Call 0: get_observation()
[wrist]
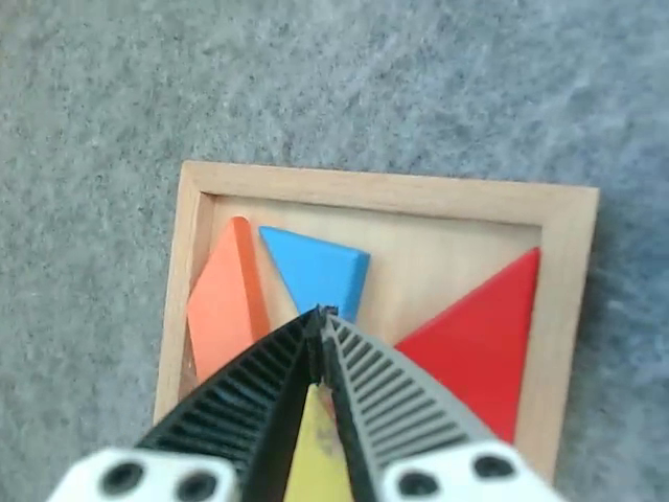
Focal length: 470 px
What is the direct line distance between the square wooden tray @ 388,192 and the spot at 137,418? 12.6 cm
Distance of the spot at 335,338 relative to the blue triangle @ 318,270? 2.7 cm
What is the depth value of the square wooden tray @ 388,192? 12.7 cm
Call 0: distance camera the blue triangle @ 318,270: 13.1 cm
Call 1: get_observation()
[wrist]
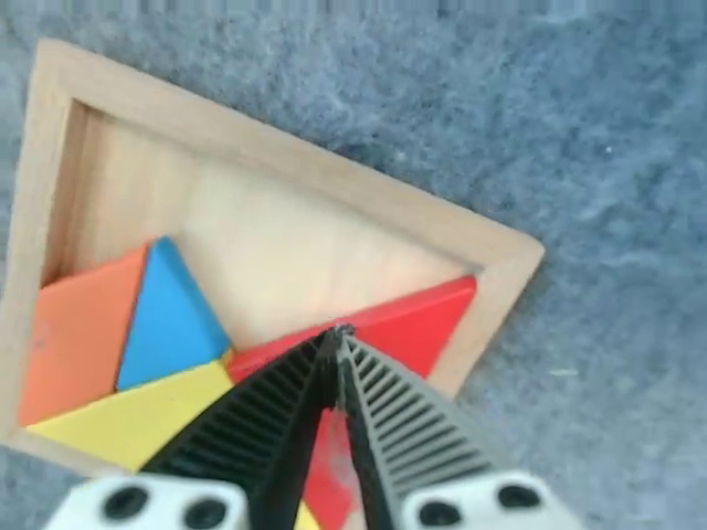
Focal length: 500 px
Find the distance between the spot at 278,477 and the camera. 8.4 cm
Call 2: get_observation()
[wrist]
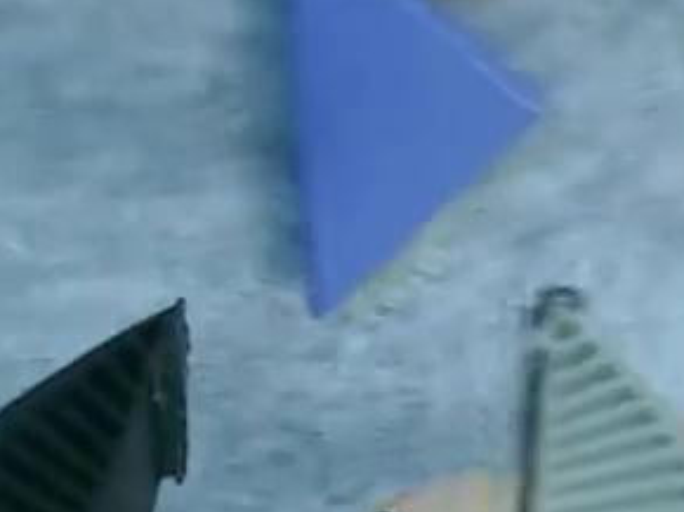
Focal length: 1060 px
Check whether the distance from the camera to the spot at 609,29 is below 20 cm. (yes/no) yes
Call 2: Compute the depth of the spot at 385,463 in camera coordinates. 19.7 cm
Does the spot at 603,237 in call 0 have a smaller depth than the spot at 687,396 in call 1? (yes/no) yes
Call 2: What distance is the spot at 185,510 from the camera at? 20.0 cm
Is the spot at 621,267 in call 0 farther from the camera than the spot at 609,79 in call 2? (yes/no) no
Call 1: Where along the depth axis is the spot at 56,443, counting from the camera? 14.8 cm
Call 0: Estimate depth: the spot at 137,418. 17.5 cm
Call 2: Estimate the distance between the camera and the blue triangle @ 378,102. 14.7 cm
